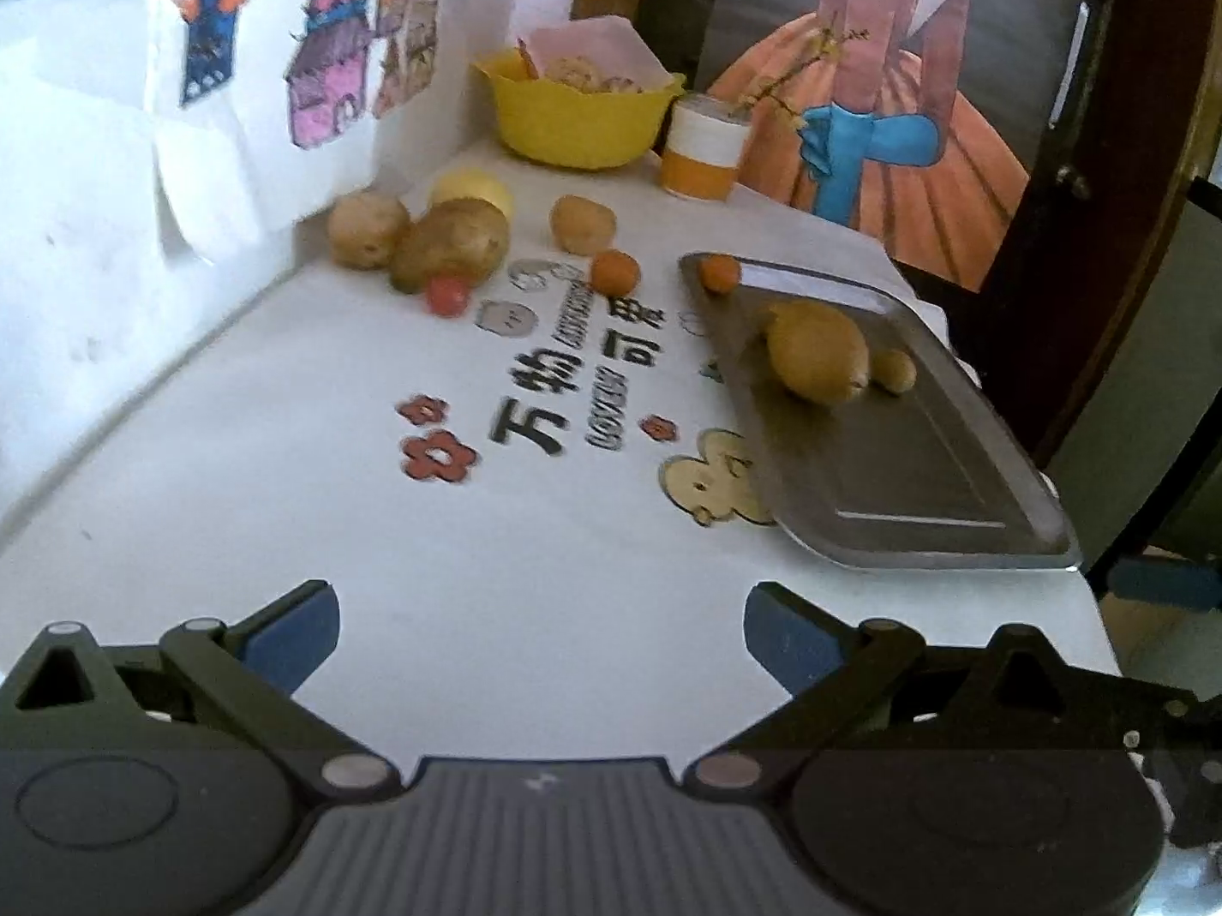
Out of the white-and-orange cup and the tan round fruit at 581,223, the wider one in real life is the white-and-orange cup.
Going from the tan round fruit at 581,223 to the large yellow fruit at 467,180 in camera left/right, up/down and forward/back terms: 3.0 inches to the left, 0.7 inches up and 1.3 inches back.
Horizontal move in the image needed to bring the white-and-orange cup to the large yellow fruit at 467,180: left.
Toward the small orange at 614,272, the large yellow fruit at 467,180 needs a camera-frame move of 3.7 inches to the right, 2.5 inches down and 0.1 inches back.
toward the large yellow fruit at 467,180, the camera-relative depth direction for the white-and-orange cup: closer
